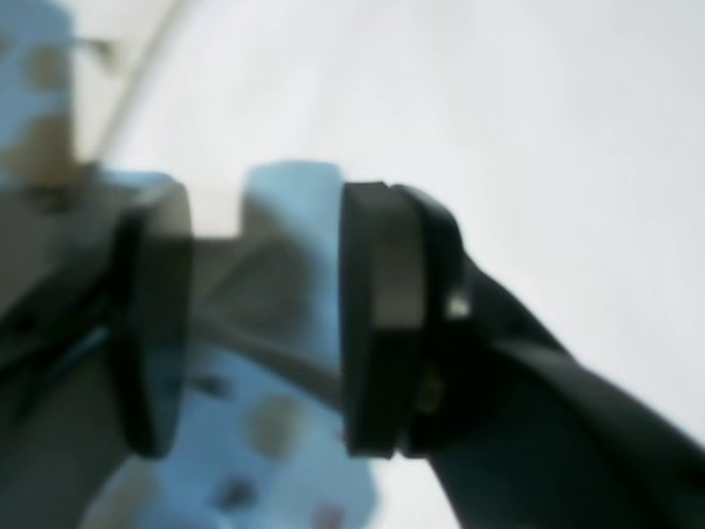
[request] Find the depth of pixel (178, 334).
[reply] 106 mm
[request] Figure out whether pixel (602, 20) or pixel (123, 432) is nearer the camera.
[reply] pixel (123, 432)
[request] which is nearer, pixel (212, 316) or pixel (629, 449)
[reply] pixel (629, 449)
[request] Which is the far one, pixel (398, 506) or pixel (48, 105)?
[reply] pixel (398, 506)
